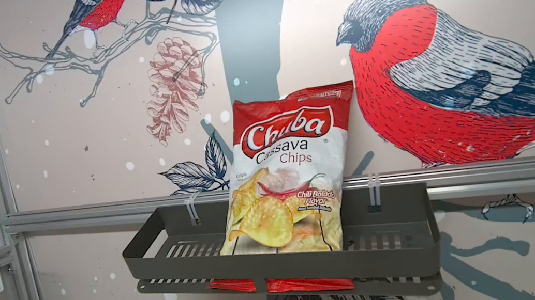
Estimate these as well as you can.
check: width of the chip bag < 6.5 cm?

No

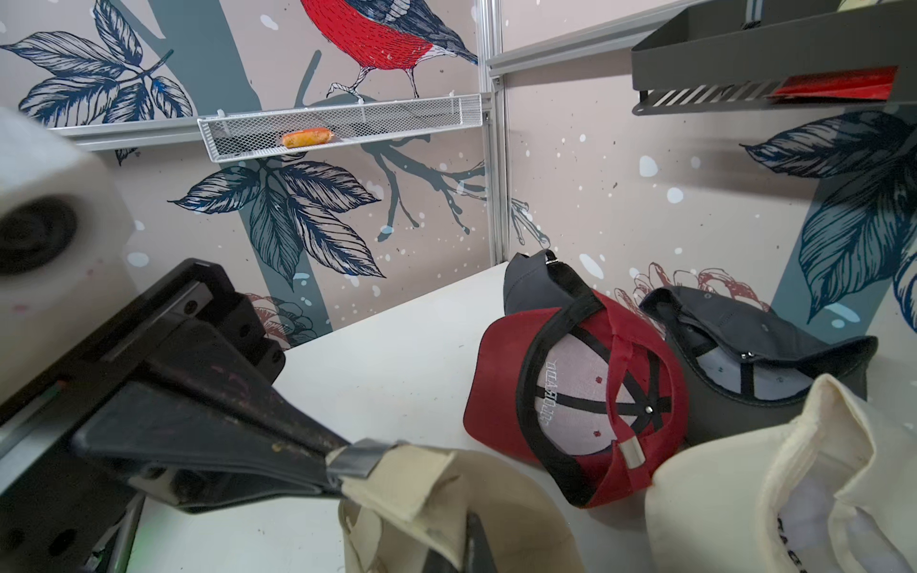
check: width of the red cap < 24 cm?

Yes

